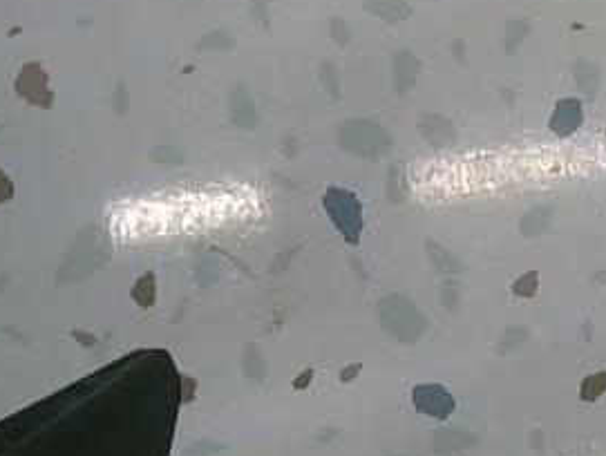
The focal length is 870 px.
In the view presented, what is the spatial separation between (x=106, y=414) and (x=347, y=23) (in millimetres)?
224

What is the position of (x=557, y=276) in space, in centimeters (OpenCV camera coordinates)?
(9.2, 1.8, 30.8)

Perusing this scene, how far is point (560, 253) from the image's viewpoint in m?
0.31

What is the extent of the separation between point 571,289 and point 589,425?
0.163 feet

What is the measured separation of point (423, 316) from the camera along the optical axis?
0.31m

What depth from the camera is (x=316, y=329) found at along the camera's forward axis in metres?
0.31

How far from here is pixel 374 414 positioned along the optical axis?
0.31 meters

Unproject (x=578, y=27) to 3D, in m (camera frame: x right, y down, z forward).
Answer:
(0.102, -0.075, 0.314)

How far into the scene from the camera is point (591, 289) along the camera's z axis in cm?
30.7

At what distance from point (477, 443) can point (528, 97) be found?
12.7cm

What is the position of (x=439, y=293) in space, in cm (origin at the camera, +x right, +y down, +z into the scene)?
(4.9, 2.4, 31.0)

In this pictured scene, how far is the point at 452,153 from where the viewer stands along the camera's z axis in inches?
12.34

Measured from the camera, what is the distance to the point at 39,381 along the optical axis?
317mm

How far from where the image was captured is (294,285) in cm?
31.4

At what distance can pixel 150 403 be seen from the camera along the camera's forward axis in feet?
0.46

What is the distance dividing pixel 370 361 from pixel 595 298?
85mm

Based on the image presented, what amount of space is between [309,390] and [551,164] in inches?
4.68
